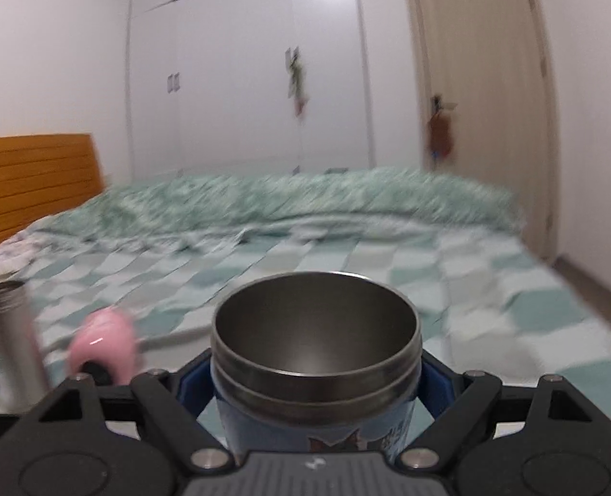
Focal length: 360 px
Is the gap between the camera and the spot at (573, 80) smaller than 3 metres? Write 1 for yes and 0 for no.
Answer:
1
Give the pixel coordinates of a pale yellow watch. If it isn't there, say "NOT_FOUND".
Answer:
NOT_FOUND
Where in the image can you see a light-blue cartoon-sticker cup? If it isn't there, say "NOT_FOUND".
Answer:
(316, 355)
So how far is the spot at (425, 48) from the spot at (303, 136)? Round it.
Answer:
1.0 metres.
